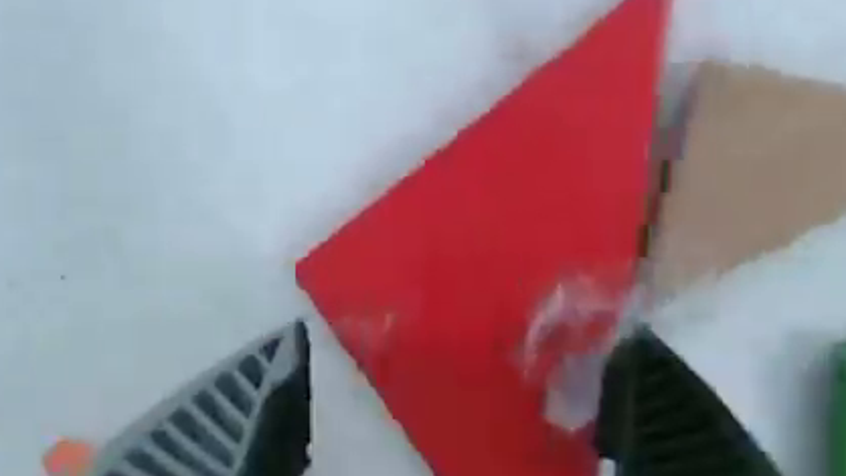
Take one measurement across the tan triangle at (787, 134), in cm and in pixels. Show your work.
Actual size ≈ 2.2 cm
Edge pixels: (752, 64), (832, 221)
Size in the image = √((832 - 752)² + (221 - 64)²) = 176 px
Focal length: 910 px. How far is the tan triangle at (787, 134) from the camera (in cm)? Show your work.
Distance = focal length × actual size / size in the image = 910 × 2.2 / 176 = 11.4 cm
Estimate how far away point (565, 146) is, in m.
0.126
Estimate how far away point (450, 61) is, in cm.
13.2
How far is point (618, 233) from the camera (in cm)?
12.5
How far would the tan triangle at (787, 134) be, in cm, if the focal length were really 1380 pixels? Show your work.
Distance = focal length × actual size / size in the image = 1380 × 2.2 / 176 = 17.3 cm
